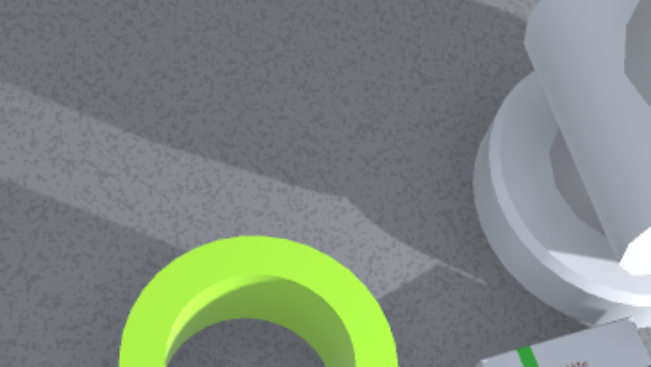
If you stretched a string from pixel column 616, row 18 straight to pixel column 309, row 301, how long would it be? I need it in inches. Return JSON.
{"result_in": 6.7}
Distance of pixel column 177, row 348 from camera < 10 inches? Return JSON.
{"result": false}
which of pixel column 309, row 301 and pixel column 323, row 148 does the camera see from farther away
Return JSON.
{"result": "pixel column 323, row 148"}
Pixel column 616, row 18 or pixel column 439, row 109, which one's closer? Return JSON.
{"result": "pixel column 616, row 18"}
